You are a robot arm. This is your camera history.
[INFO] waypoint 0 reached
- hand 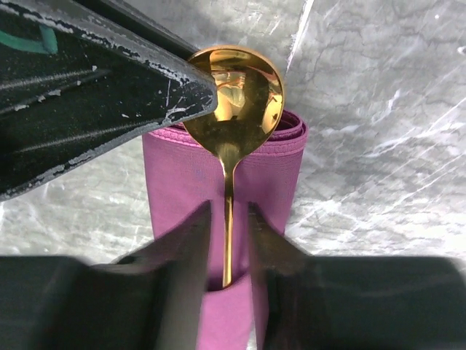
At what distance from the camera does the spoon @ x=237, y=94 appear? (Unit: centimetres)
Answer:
about 10.9 centimeters
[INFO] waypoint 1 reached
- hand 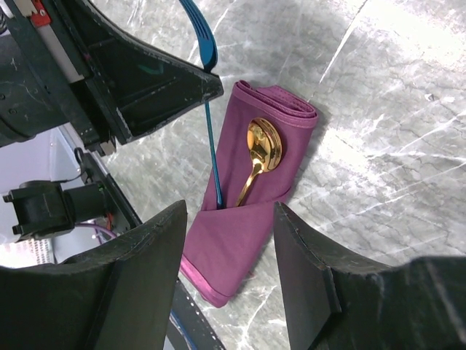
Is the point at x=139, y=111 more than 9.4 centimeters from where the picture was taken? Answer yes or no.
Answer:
yes
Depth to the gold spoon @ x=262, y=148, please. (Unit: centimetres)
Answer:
about 23.6 centimeters
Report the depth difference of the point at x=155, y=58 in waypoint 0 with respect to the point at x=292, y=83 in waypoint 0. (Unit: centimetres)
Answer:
about -6.4 centimeters
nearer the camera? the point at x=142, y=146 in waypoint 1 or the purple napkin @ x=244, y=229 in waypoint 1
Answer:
the purple napkin @ x=244, y=229 in waypoint 1
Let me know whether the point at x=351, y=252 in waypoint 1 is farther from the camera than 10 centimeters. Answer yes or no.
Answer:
no
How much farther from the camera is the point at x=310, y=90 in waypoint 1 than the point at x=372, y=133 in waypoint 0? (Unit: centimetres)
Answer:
7.8 centimeters
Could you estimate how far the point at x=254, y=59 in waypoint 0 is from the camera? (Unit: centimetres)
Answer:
about 9.8 centimeters
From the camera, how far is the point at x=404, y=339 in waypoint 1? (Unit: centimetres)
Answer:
about 3.7 centimeters
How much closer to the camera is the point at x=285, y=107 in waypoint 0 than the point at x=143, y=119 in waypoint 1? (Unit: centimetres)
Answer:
5.3 centimeters
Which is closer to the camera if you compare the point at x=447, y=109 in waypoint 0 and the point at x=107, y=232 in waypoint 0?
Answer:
the point at x=447, y=109 in waypoint 0
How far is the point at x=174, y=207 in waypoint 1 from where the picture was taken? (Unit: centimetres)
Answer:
about 13.3 centimeters
